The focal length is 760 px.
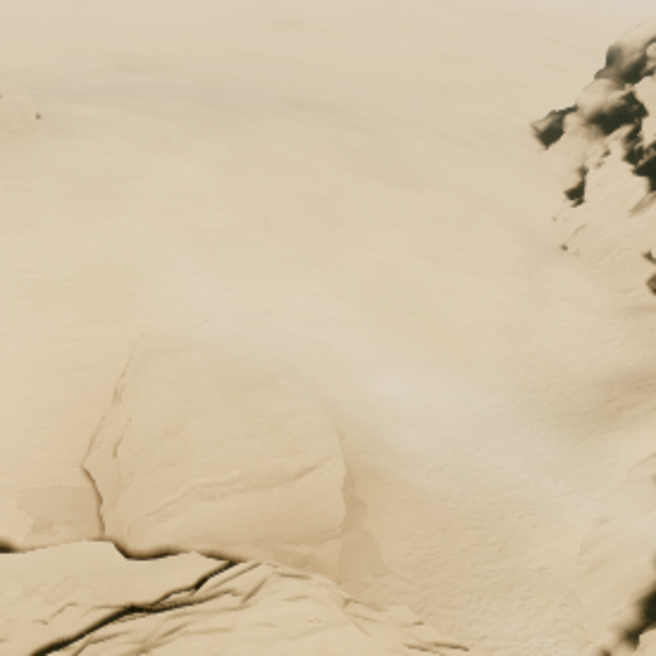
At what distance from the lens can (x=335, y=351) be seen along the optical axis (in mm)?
35632

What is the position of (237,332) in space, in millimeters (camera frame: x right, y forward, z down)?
(-3403, 28203, 275)

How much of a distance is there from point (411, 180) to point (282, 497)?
115ft

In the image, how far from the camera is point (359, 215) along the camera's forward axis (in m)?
46.1

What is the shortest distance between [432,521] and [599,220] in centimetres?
3299

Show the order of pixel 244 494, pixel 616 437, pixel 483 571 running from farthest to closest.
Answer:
pixel 616 437 → pixel 483 571 → pixel 244 494

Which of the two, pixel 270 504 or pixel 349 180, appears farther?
pixel 349 180

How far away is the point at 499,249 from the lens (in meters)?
50.9

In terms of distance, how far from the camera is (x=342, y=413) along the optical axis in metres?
32.9

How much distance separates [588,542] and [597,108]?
5564 cm

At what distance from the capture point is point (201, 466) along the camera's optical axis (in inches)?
949

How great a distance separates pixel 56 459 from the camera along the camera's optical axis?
2692 cm

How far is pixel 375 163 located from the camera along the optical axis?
55.4 meters

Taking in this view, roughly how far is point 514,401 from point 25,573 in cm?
2715

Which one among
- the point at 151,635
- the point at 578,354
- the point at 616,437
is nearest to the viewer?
the point at 151,635

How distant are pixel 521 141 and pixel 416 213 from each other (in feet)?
120

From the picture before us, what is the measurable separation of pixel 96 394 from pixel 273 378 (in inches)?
298

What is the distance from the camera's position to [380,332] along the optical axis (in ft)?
124

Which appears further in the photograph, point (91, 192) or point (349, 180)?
point (349, 180)

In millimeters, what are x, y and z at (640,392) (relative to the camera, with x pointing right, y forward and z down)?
(14932, 37350, 3260)

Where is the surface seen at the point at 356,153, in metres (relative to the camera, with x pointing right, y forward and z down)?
(1.88, 55.79, -12.03)

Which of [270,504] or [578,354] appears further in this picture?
[578,354]

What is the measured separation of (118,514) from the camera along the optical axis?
23.8 meters
